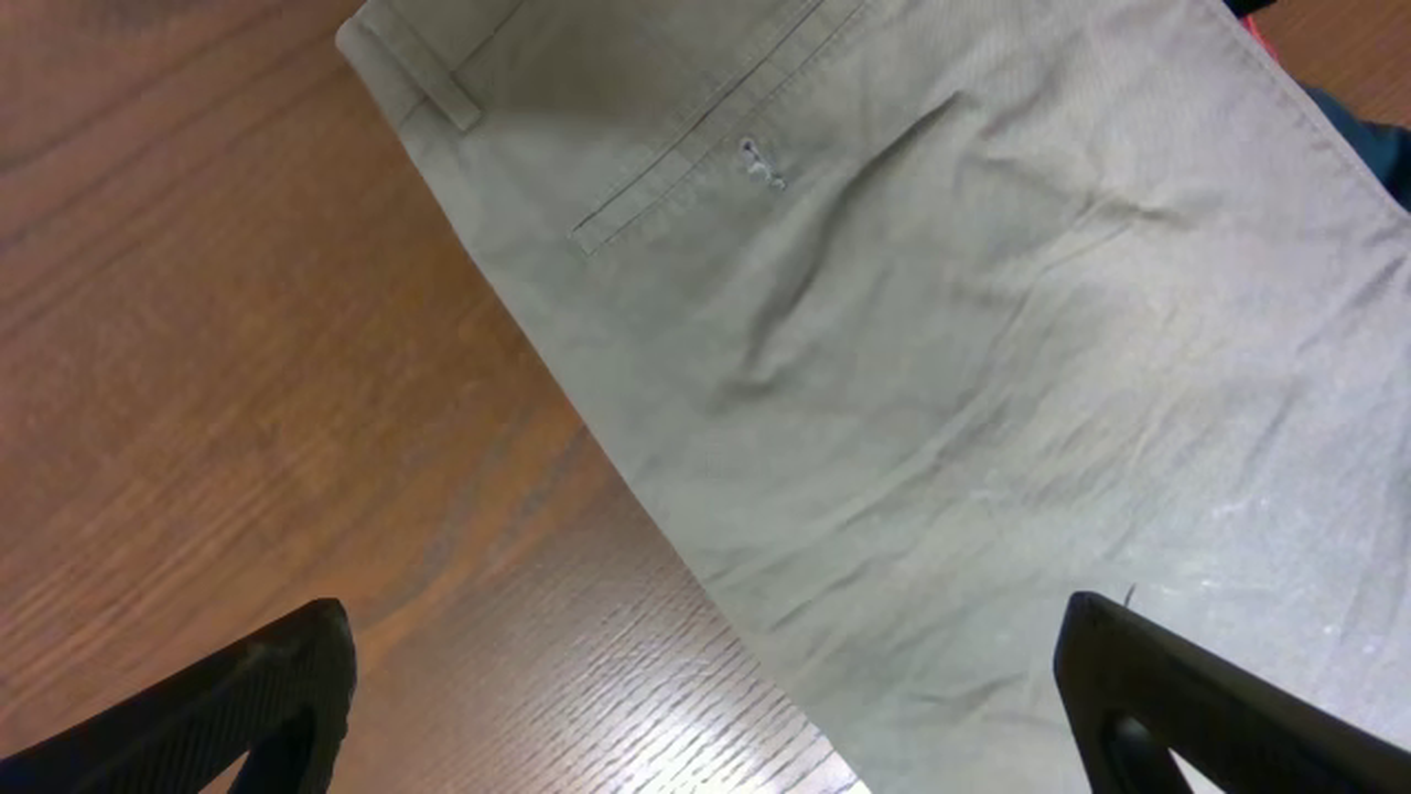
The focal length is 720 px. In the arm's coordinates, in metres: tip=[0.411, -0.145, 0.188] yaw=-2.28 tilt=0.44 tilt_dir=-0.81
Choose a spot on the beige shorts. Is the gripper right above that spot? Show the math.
Beige shorts: at (949, 420)
Spot straight below the gripper: (679, 491)
Offset right in the picture ≈ 0.096 m
Offset up in the picture ≈ 0.027 m
Picture right, in the arm's axes = (cos(yaw), sin(yaw)) = (cos(-2.28), sin(-2.28)) = (-0.651, -0.759)
Picture up, in the arm's axes = (-sin(yaw), cos(yaw)) = (0.759, -0.651)
Move = offset right × picture right + offset up × picture up = 0.096 × (-0.651, -0.759) + 0.027 × (0.759, -0.651) = (-0.042, -0.090) m
Target = tip + move = (0.411, -0.145) + (-0.042, -0.090) = (0.369, -0.235) m
Distance to move = √((-0.042)² + (-0.090)²) = 0.099 m
Lined up (within 0.02 m)? 0.099 ≥ 0.02, so no
